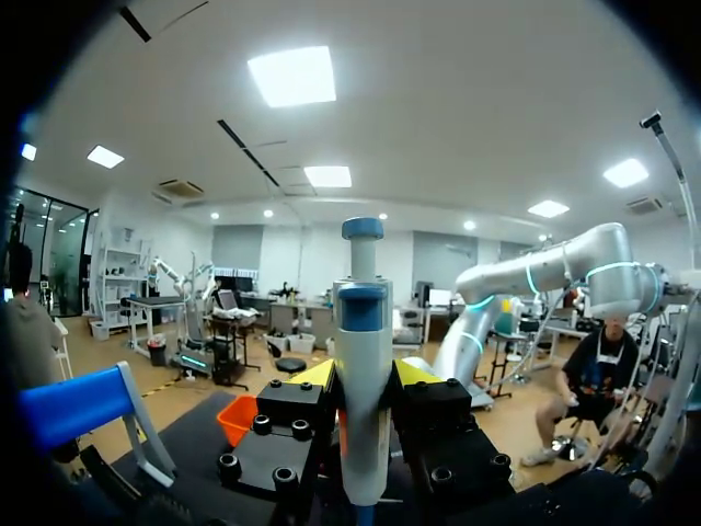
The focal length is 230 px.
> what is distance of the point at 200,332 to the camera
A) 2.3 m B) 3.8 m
A
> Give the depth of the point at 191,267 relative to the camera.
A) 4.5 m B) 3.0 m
A
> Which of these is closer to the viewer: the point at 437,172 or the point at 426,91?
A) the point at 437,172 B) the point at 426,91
B
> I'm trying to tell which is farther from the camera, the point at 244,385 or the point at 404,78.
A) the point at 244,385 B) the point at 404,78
A
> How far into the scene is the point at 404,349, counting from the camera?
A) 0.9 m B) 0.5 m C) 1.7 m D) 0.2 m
C
